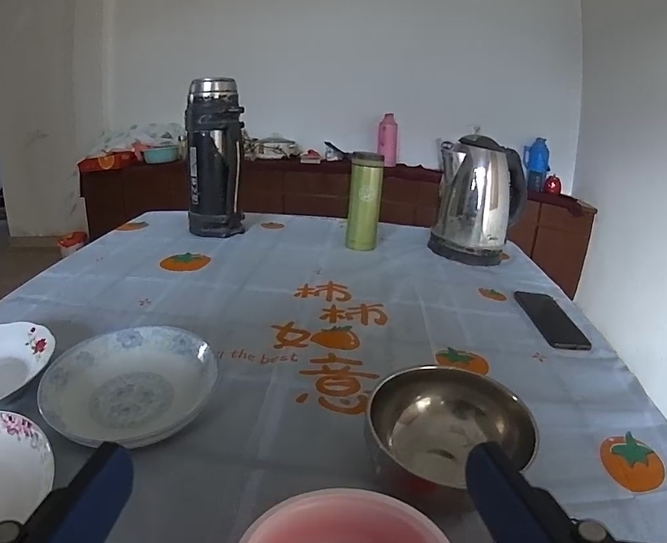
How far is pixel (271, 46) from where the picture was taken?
~98.8 inches.
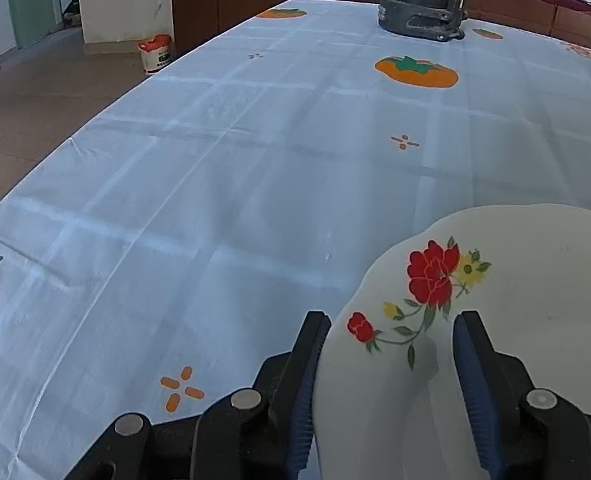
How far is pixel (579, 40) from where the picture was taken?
~61.8 inches.
